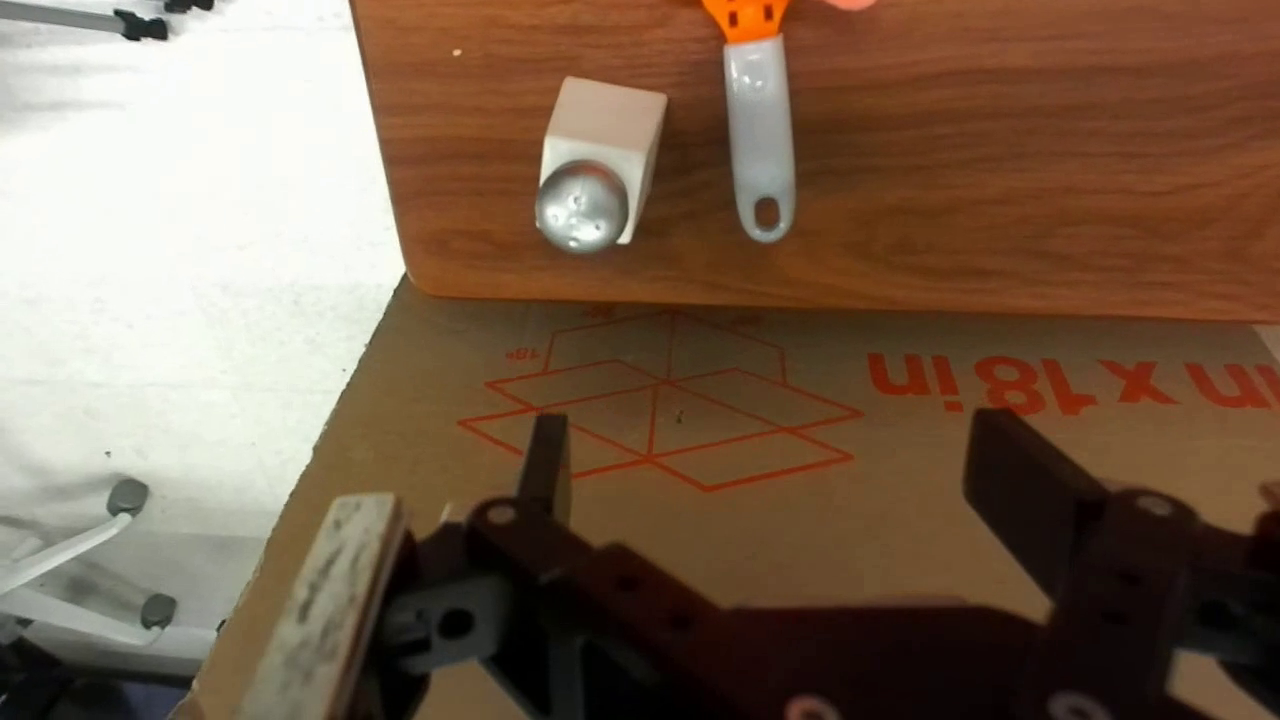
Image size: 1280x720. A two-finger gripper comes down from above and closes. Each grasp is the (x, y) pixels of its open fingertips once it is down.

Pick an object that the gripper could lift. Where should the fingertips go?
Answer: [[511, 124], [678, 220]]

